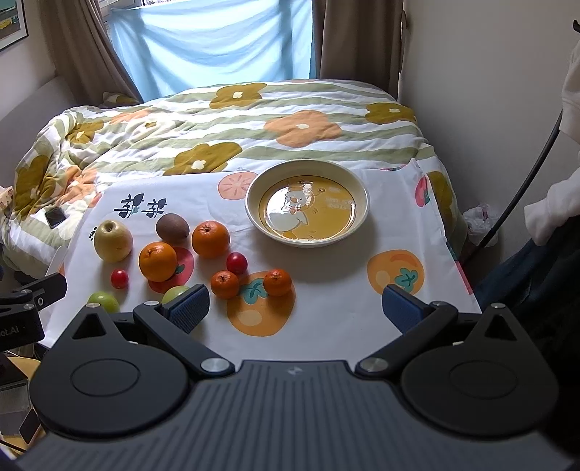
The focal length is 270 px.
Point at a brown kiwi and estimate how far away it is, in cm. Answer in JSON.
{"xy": [172, 228], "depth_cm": 40.9}
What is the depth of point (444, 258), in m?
0.329
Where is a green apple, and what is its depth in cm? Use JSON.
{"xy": [103, 298], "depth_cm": 31.1}
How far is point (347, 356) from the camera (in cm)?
30.0
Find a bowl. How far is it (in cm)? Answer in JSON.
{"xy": [303, 201], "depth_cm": 47.0}
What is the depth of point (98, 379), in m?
0.042
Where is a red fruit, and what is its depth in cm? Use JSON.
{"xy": [236, 262], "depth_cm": 37.2}
